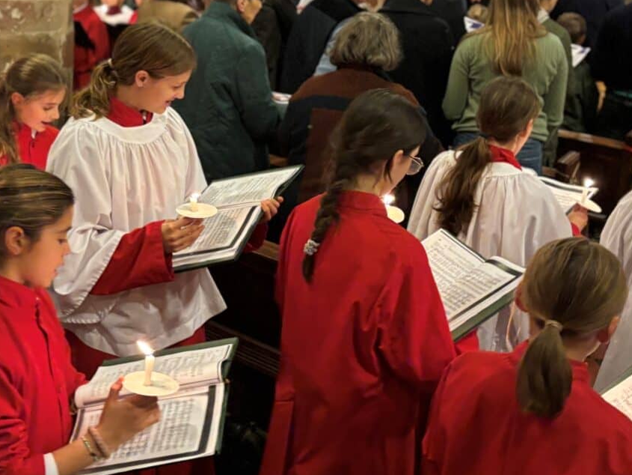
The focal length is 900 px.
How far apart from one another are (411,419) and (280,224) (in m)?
1.93

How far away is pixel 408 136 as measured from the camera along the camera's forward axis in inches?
89.1

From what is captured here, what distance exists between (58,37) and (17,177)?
11.8 feet

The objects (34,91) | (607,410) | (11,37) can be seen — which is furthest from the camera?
(11,37)

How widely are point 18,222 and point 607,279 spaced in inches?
47.6

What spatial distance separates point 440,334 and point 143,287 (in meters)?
0.88

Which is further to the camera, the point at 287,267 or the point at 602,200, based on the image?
the point at 602,200

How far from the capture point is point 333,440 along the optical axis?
2.38m

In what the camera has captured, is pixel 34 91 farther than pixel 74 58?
No

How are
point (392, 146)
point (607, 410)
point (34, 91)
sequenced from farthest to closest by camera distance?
point (34, 91)
point (392, 146)
point (607, 410)

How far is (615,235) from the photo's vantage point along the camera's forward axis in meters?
3.03

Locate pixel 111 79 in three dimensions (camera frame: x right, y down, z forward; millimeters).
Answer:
(-604, -465, 2578)

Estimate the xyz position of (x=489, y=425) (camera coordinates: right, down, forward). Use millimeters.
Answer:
(351, 379, 1904)

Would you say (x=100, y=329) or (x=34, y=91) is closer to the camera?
(x=100, y=329)

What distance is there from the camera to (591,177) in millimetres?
5830

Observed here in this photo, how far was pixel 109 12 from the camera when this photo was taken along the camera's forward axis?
7721 mm

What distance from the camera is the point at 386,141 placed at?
223 cm

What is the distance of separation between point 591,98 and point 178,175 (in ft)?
15.1

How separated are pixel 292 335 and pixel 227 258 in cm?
27

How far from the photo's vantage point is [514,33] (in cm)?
425

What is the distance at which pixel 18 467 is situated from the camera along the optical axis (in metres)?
1.80

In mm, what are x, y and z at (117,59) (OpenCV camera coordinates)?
(-569, -508, 2501)

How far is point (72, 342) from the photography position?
8.87 feet
